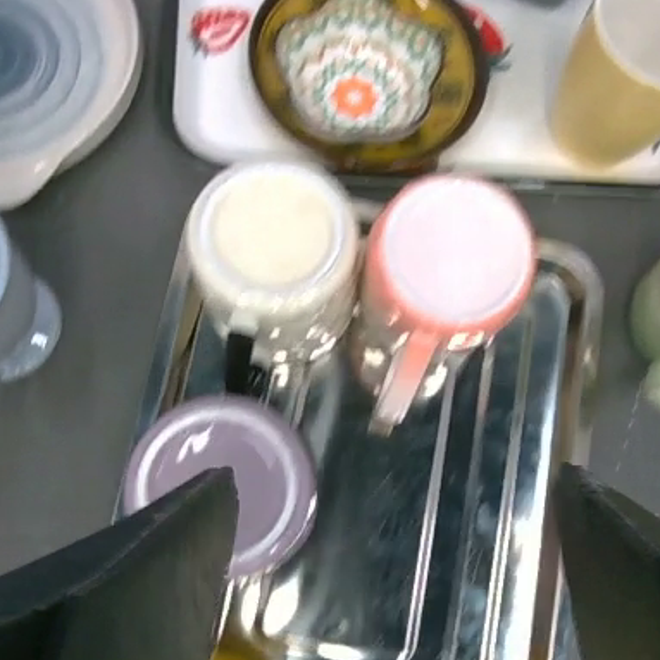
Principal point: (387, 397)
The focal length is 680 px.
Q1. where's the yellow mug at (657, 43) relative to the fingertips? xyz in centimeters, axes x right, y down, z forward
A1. (14.7, -21.3, 21.7)

